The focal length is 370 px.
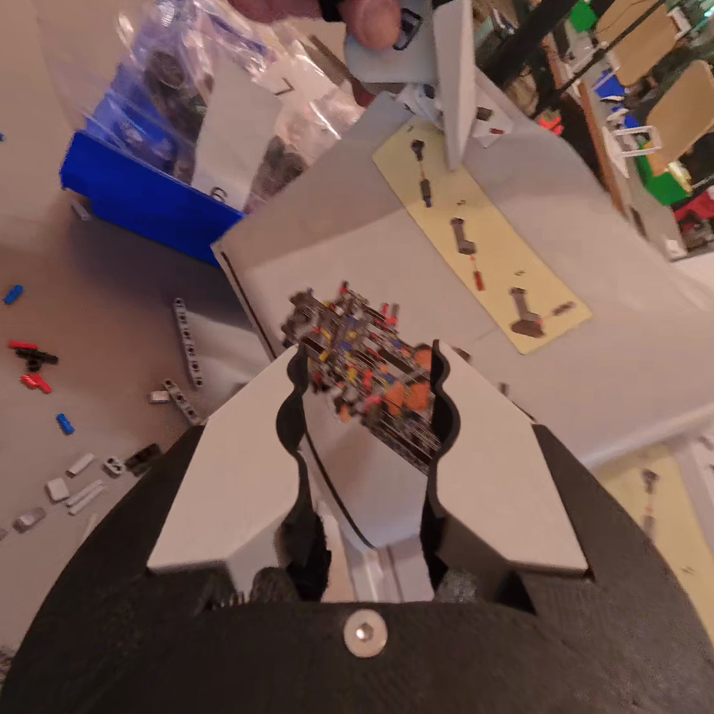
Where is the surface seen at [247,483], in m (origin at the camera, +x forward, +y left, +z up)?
(0.075, 0.022, -0.027)

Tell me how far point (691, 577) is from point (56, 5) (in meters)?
0.68

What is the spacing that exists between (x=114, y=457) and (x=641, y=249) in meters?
0.36

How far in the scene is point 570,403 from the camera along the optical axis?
0.516 feet

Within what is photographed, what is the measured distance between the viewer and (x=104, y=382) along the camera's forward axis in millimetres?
304

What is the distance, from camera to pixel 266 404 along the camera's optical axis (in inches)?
3.87

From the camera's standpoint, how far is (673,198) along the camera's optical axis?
1799mm

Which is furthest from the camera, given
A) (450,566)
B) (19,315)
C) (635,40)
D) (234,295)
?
(635,40)

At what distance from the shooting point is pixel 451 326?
0.569 ft

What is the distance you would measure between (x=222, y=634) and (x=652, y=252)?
0.733 ft

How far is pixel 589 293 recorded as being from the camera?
17.1 cm

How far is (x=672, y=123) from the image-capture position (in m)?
1.50

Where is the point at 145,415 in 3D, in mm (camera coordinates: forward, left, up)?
(311, 177, -51)

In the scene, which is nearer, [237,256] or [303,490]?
[303,490]

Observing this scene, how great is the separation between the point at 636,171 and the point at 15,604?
2399 millimetres

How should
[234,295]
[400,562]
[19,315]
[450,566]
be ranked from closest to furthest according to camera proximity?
[450,566], [400,562], [19,315], [234,295]

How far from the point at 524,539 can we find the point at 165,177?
1.056ft

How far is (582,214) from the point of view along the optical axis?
0.596 feet

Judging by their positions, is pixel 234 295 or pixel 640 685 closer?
pixel 640 685

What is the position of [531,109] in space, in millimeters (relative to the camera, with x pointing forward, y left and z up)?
(3437, -1593, 2222)

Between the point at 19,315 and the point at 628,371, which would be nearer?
the point at 628,371

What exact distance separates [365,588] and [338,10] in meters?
0.27

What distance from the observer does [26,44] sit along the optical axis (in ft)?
1.21
